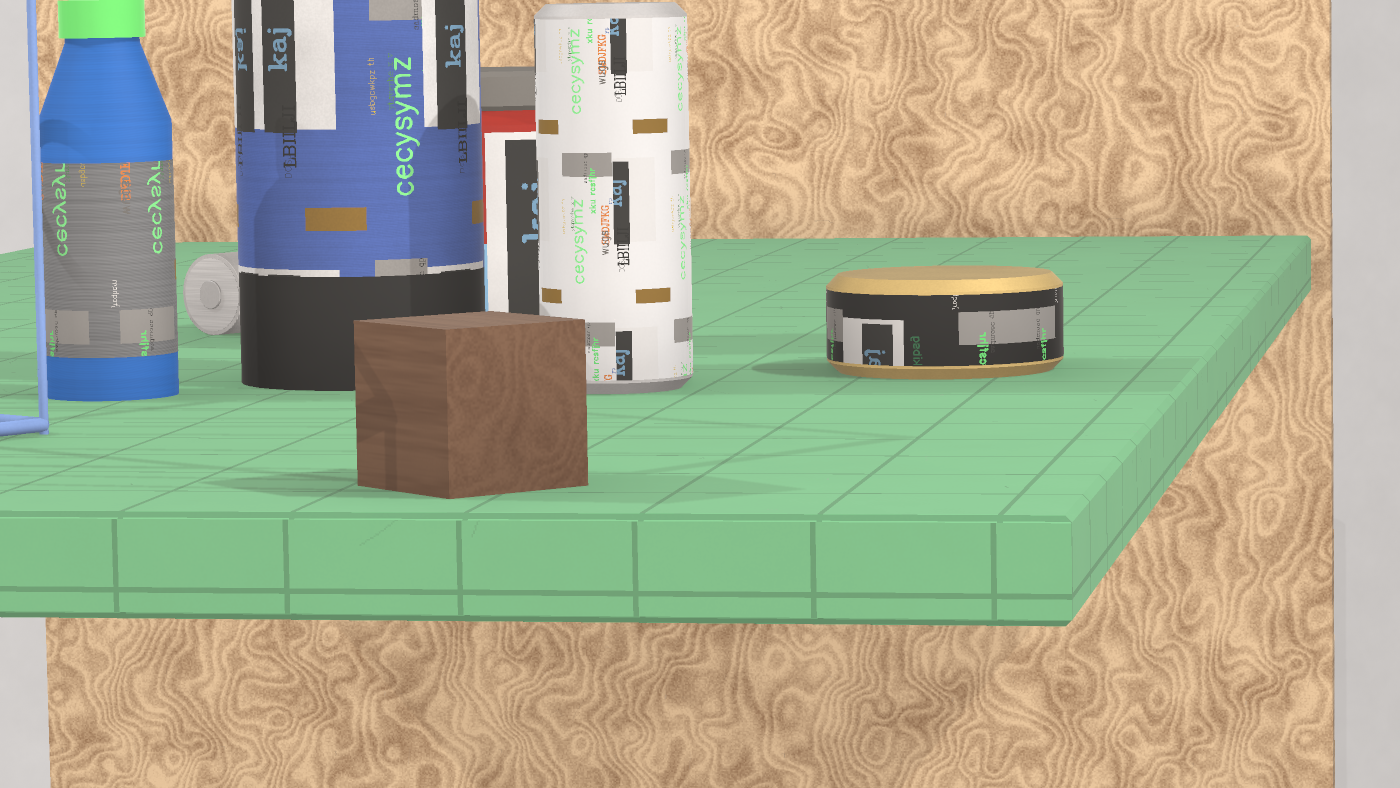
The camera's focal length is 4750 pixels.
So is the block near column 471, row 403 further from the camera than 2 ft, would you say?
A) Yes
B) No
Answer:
A
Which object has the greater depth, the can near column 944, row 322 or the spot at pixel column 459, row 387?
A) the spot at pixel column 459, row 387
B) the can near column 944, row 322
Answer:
B
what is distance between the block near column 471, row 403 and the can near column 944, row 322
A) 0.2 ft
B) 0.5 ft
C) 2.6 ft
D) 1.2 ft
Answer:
D
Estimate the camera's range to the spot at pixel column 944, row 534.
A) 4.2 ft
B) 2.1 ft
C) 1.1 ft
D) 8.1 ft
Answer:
A
